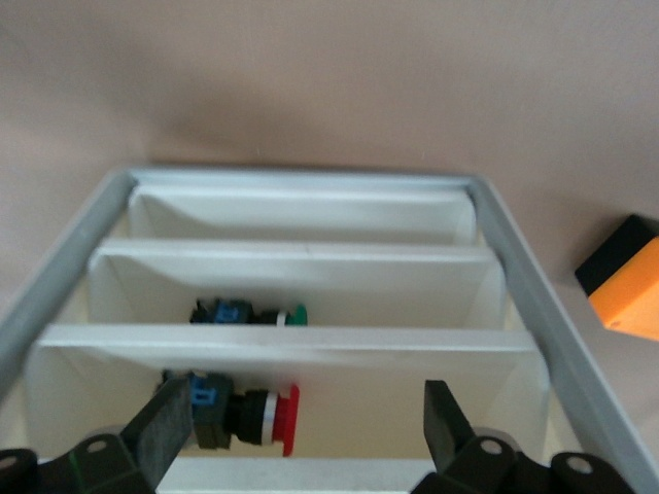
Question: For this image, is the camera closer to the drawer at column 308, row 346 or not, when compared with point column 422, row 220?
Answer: yes

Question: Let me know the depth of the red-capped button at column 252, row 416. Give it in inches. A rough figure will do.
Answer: around 8 inches

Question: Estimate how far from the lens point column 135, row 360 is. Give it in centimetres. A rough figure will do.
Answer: around 21 centimetres

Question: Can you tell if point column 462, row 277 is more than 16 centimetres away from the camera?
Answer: yes

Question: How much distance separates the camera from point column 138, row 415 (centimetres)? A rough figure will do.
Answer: around 12 centimetres

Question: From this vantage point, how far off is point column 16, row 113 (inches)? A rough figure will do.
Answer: around 11 inches

